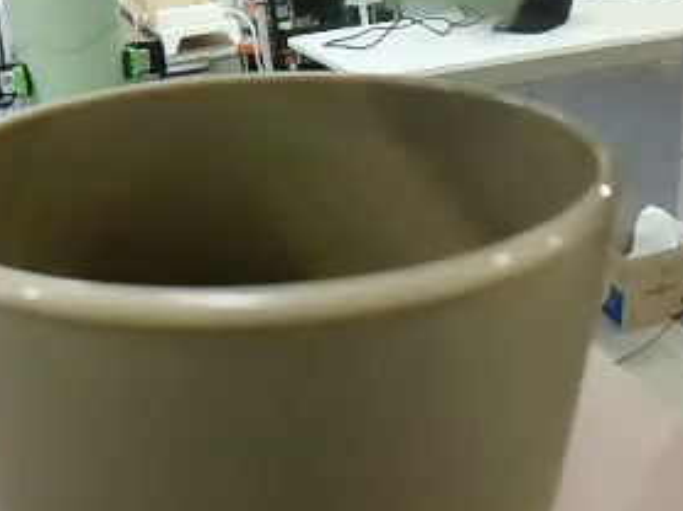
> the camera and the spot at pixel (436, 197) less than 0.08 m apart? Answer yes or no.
no
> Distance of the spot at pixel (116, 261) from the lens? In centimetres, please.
I'd estimate 12 cm.
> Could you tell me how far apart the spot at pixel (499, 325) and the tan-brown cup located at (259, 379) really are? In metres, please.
Close to 0.02 m.
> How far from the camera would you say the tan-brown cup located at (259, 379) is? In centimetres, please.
Roughly 6 cm from the viewpoint.
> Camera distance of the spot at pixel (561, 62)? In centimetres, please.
186 cm, roughly.
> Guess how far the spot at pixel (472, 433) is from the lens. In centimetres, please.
Looks like 7 cm.
